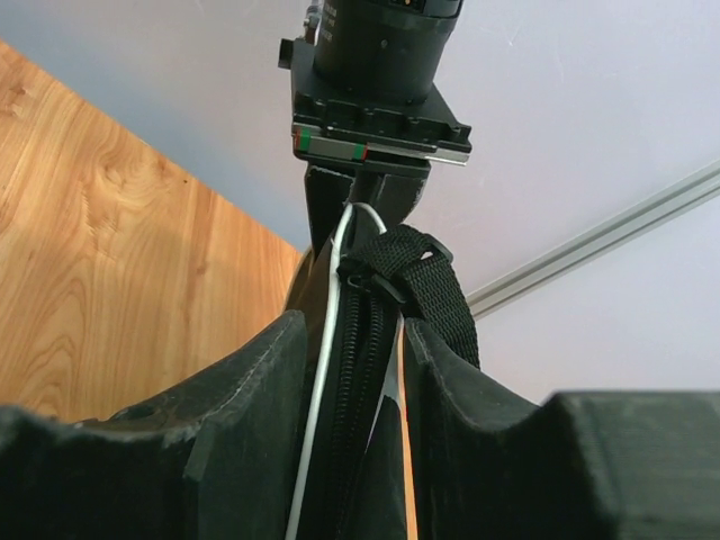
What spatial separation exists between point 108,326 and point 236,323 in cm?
12.0

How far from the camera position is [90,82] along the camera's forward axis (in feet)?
1.392

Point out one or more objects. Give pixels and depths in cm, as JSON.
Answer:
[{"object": "black strap", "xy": [429, 281], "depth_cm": 14.7}]

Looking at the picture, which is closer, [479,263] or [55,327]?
[55,327]

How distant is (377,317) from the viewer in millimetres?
148

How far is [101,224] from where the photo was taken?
0.354 metres

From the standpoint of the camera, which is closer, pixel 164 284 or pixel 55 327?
pixel 55 327

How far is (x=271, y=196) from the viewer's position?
544mm

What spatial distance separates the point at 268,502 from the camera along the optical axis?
0.337 feet

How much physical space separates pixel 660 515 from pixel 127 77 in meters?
0.493

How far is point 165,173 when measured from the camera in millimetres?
446

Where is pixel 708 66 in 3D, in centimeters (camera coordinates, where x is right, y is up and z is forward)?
(38.2, 22.3, 51.3)

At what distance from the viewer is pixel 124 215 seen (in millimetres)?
377

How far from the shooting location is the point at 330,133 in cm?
19.5

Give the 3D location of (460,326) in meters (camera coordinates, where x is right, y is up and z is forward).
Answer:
(0.030, -0.017, 0.143)

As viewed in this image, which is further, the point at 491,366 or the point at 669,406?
the point at 491,366

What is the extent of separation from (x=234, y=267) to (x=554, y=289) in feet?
1.581

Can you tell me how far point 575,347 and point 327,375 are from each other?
0.604 metres
